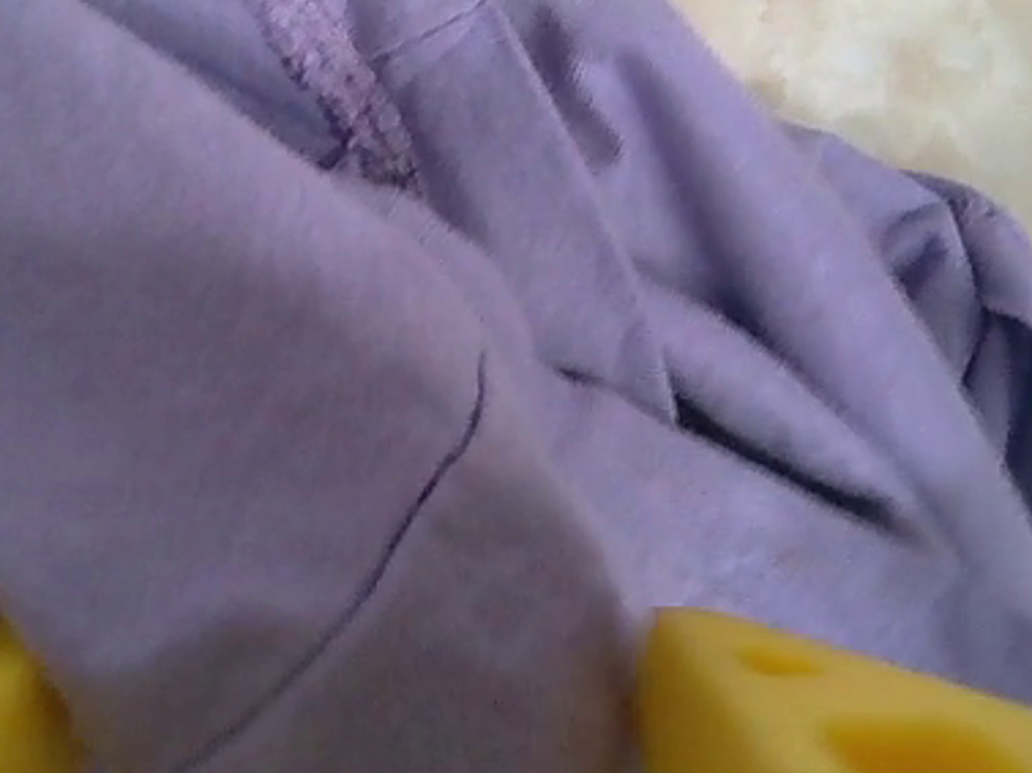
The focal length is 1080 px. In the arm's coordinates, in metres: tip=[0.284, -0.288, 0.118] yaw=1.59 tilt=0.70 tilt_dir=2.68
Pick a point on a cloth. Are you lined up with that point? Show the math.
Cloth: at (55, 214)
Where the gripper would land if lowered straight down: (365, 657)
Gap right in the image ≈ -0.028 m
Gap up in the image ≈ 0.036 m
Image right, in the arm's axes = (cos(yaw), sin(yaw)) = (cos(1.59), sin(1.59)) = (-0.019, 1.000)
Image up, in the arm's axes = (-sin(yaw), cos(yaw)) = (-1.000, -0.019)
Move = gap right × image right + gap up × image up = -0.028 × (-0.019, 1.000) + 0.036 × (-1.000, -0.019) = (-0.035, -0.029) m
Goal = tip + move = (0.284, -0.288) + (-0.035, -0.029) = (0.249, -0.317) m
Distance to move = √((-0.035)² + (-0.029)²) = 0.045 m
Lined up (within 0.02 m)? 0.045 ≥ 0.02, so no
